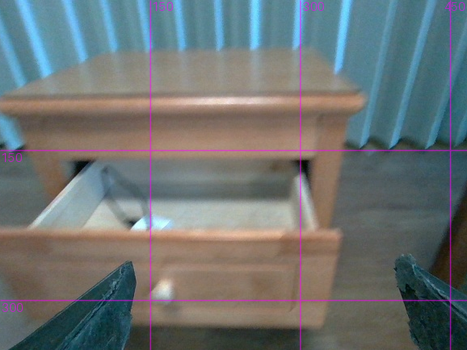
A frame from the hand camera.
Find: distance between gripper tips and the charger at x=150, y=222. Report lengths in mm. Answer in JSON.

{"answer_mm": 406}

